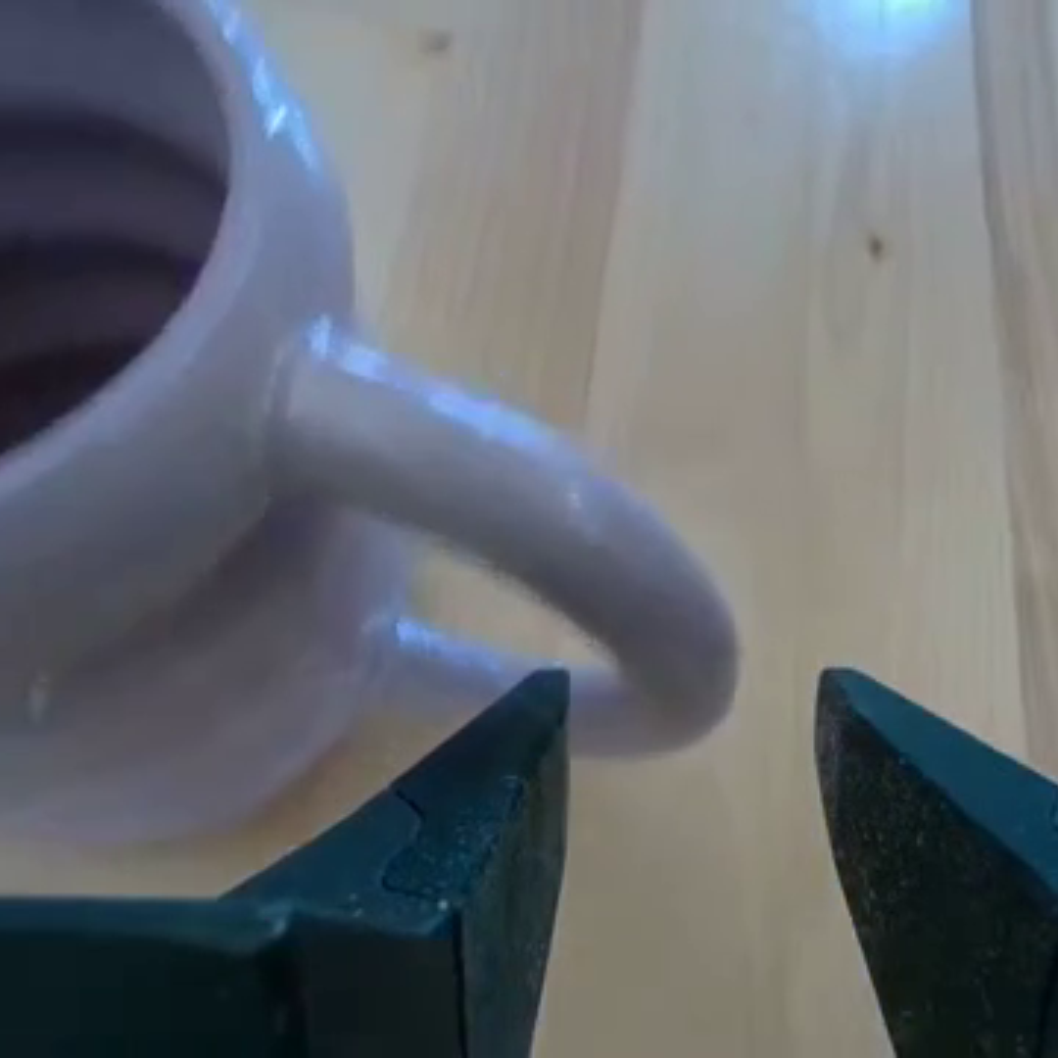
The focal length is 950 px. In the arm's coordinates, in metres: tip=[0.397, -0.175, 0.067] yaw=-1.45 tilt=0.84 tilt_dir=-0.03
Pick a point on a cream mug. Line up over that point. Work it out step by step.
Cream mug: pixel (133, 648)
Going straight down, the gripper lands at: (690, 704)
Error right in the image ≈ -0.058 m
Error up in the image ≈ 0.000 m
Image right, in the arm's axes = (cos(yaw), sin(yaw)) = (cos(-1.45), sin(-1.45)) = (0.121, -0.993)
Image up, in the arm's axes = (-sin(yaw), cos(yaw)) = (0.993, 0.121)
Move = error right × image right + error up × image up = -0.058 × (0.121, -0.993) + 0.000 × (0.993, 0.121) = (-0.007, 0.058) m
New position = tip + move = (0.397, -0.175) + (-0.007, 0.058) = (0.390, -0.117) m
Length of the move = √((-0.007)² + 0.058²) = 0.058 m
Lined up before the move (within 0.02 m)? 0.058 ≥ 0.02, so no
